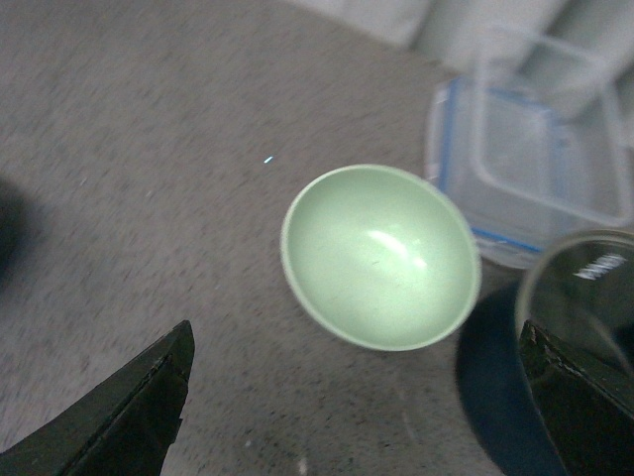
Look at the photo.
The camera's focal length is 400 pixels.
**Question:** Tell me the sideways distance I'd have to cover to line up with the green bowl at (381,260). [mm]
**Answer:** 44 mm right.

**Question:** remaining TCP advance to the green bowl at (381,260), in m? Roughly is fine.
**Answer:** 0.20 m.

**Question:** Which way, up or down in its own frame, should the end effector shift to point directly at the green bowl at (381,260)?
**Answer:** Down.

